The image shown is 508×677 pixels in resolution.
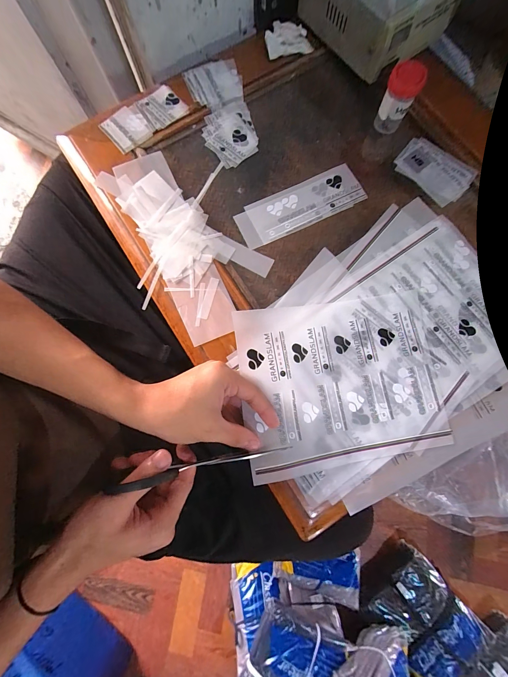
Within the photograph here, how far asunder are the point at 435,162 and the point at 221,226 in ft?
1.01

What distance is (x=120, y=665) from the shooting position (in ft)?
2.50

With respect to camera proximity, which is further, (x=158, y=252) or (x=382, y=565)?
(x=382, y=565)

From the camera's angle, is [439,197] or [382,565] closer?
[439,197]

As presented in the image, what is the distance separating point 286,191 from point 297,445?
33.1cm

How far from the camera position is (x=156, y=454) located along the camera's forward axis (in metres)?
0.27

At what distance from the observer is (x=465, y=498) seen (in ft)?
2.59

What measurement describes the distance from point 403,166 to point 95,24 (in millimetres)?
491

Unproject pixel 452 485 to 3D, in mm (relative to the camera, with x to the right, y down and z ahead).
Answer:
(518, 384, 744)

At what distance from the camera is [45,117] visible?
795 mm

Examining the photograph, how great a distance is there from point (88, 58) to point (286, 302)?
542 millimetres

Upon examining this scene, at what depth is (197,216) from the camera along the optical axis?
391 millimetres

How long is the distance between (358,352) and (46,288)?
42.5 centimetres

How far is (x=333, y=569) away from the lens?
2.343 ft

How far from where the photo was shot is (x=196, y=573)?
2.682 feet

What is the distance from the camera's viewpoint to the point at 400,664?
642 millimetres

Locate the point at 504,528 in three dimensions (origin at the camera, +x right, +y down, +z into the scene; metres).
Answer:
(0.685, 0.519, 0.779)

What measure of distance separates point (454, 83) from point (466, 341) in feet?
1.38

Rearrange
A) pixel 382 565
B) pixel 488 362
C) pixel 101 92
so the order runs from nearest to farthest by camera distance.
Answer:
pixel 488 362
pixel 101 92
pixel 382 565

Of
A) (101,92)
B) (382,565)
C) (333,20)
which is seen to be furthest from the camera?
(382,565)

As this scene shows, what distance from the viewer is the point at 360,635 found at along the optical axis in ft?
2.28

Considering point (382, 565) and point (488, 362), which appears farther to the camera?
point (382, 565)

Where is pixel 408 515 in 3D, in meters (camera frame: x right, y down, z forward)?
(0.450, 0.516, 0.830)
